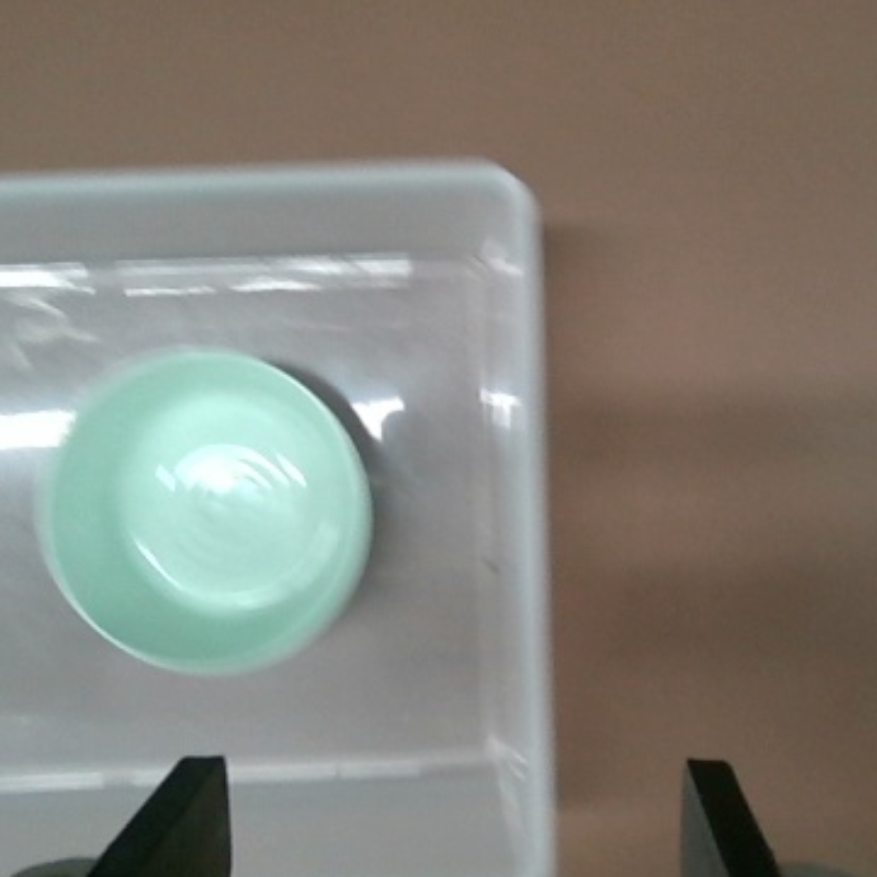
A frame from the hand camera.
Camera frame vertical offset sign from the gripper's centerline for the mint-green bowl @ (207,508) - Up
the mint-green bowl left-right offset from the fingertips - 12 centimetres left
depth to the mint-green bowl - 39 centimetres
